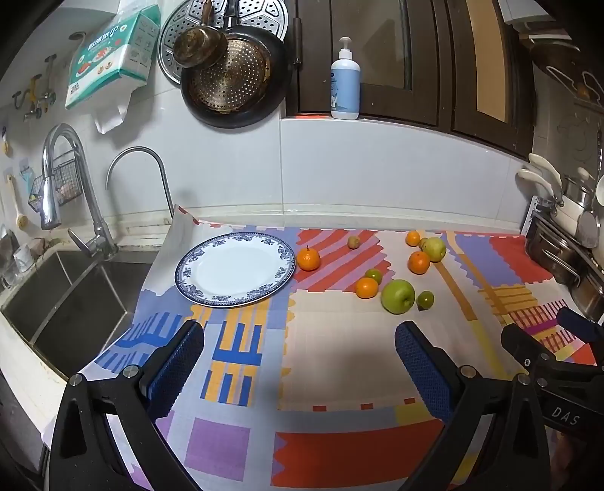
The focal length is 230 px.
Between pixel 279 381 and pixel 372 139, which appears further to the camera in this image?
pixel 372 139

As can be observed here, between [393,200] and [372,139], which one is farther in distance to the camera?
[393,200]

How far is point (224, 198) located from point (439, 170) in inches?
19.54

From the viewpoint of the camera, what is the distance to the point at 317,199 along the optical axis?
1.622 ft

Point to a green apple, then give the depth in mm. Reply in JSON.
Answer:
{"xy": [398, 297], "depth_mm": 293}

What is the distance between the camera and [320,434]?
0.18 meters

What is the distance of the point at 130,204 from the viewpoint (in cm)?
51.4

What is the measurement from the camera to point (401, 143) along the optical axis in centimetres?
40.7

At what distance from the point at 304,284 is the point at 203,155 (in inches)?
13.80

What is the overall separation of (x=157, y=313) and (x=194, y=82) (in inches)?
16.56

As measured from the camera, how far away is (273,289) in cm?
34.7

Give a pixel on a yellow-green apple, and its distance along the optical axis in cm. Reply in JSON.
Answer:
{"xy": [434, 249], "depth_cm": 39.8}

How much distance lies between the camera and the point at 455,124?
41.1 centimetres

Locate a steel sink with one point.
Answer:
[56, 298]

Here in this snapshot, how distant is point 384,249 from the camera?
0.46m

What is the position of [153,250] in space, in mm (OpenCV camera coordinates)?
(-363, -16, 500)

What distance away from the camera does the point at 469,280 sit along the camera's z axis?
0.36 metres

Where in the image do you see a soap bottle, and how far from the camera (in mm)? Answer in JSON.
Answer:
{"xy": [345, 83], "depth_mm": 354}

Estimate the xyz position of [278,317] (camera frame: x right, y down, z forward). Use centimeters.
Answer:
(-2.9, 8.5, 31.6)

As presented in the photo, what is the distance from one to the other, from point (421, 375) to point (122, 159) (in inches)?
27.39

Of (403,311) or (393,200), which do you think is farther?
(393,200)
